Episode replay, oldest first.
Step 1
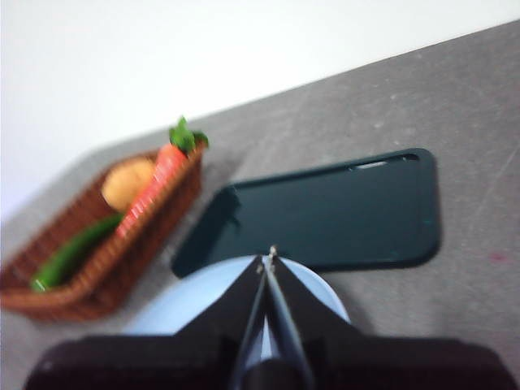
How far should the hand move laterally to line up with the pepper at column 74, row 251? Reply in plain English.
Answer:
0.231 m to the left, approximately.
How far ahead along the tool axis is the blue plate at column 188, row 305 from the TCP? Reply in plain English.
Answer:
0.163 m ahead.
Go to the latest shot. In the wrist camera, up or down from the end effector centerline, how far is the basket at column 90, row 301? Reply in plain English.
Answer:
Looks like 0.141 m down.
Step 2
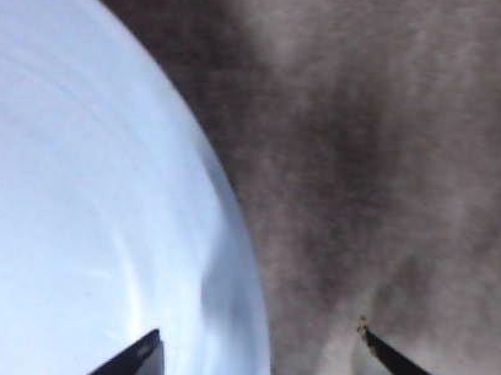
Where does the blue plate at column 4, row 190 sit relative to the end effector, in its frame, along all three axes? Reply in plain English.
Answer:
To get to the blue plate at column 4, row 190: 0.070 m to the left, 0.030 m up and 0.041 m forward.
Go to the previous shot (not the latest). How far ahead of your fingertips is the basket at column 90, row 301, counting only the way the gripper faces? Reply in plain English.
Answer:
0.173 m from the fingertips.
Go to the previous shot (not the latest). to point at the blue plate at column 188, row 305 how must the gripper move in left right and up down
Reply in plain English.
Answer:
I'd say 0.070 m to the left and 0.137 m down.
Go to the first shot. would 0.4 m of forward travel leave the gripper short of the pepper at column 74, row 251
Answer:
no
